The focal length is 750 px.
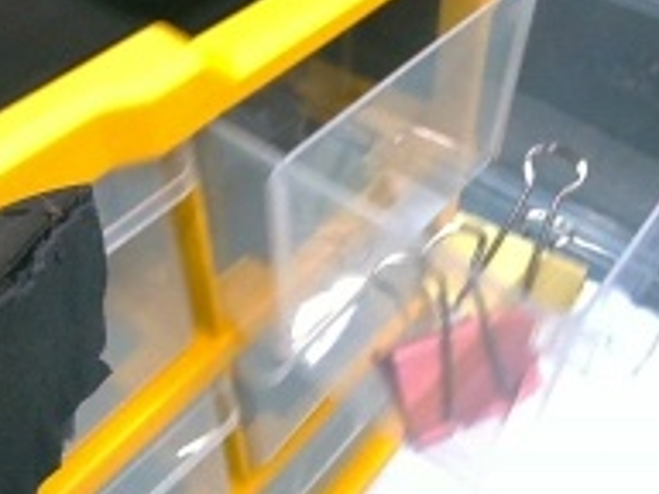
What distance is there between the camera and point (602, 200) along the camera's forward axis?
0.813 feet

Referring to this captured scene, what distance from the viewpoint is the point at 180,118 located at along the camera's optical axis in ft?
0.487

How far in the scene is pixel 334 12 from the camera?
17.5 centimetres

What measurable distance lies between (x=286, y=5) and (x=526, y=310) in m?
0.090

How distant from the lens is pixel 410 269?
0.151 m

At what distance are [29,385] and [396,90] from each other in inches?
5.05

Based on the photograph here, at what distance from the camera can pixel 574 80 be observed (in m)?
0.230

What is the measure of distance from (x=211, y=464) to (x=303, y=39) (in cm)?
15.7

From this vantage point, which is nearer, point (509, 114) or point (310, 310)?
point (310, 310)

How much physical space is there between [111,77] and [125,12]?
0.078 feet

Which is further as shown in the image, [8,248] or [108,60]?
[108,60]

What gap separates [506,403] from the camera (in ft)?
0.538

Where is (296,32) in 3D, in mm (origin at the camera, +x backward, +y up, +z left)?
(-167, 49, 7)

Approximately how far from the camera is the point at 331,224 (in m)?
0.156

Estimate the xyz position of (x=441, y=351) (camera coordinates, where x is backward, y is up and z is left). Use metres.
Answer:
(-0.166, -0.023, -0.024)

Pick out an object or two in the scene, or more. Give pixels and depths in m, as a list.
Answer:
- yellow drawer cabinet (25, 118): 0.132 m
- pink binder clip (461, 368): 0.166 m

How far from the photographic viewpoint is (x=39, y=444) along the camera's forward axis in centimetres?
8.2
